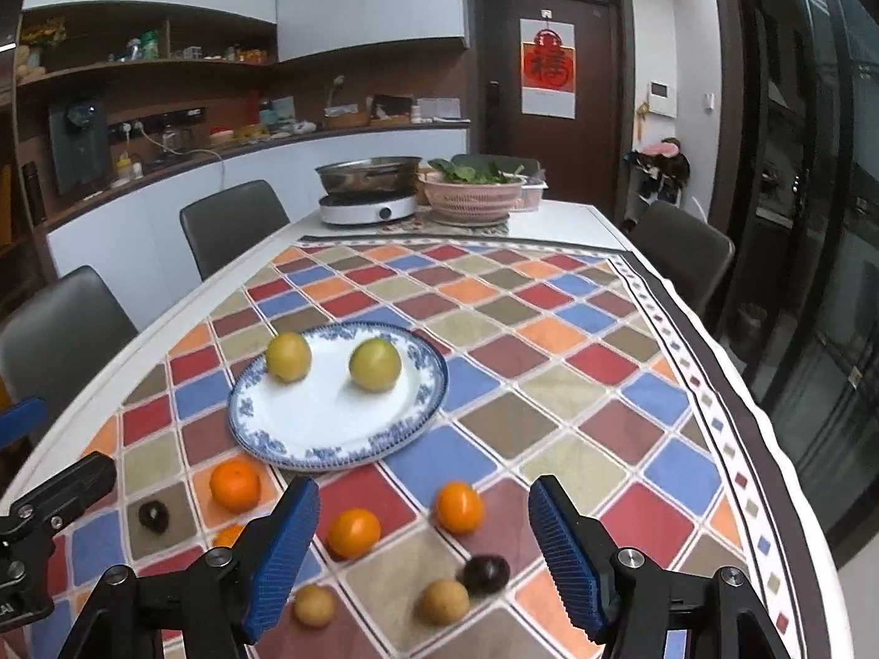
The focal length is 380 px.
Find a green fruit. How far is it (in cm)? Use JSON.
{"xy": [375, 363], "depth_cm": 34.2}
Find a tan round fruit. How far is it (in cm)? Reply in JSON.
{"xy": [288, 355], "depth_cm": 36.1}
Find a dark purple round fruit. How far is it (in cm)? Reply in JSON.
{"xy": [485, 573], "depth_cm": 20.1}
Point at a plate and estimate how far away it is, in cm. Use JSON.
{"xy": [320, 422], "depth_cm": 33.5}
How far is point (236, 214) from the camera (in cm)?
90.3
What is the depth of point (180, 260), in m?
1.080
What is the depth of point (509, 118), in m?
1.902
